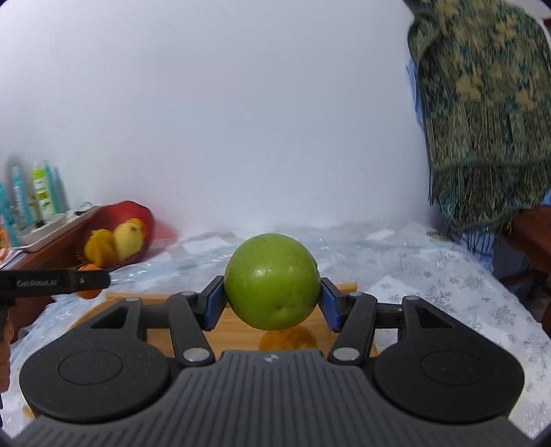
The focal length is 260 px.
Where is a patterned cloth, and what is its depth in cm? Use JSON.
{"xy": [473, 110], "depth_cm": 37.5}
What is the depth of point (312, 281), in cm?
11.7
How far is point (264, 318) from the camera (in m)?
0.112
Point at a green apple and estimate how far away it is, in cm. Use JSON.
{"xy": [272, 284], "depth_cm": 11.0}
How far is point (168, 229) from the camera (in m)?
0.678
